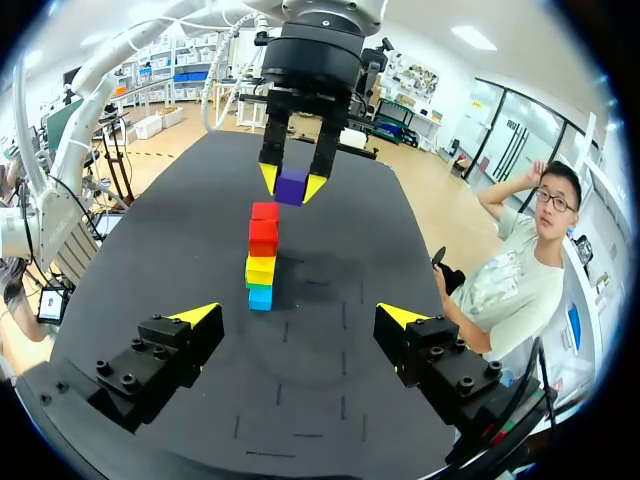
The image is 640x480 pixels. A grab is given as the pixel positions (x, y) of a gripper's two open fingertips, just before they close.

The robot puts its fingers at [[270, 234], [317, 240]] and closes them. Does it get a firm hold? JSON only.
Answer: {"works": false, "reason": "finger_hits_object"}

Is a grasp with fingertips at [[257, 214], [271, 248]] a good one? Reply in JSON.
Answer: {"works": false, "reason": "finger_hits_object"}

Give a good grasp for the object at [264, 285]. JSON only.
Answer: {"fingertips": [[241, 245], [285, 249]]}

